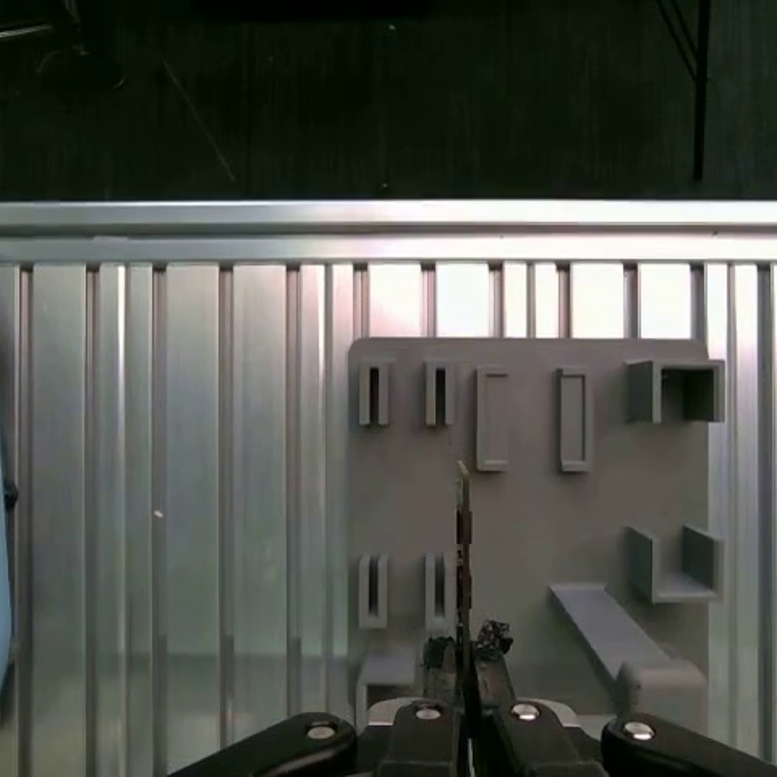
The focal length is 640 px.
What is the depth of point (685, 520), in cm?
36.6
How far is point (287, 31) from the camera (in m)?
1.184
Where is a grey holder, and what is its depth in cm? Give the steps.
Pixel: (578, 436)
Opposite edges: (351, 530), (712, 534)
Apparent span = √((712 − 351)² + (534 − 530)²) = 361 px
Actual span ≈ 19.8 cm
Distance = focal length × actual span ÷ apparent span = 640 × 19.8 ÷ 361 = 35.1 cm
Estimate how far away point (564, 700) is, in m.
0.369
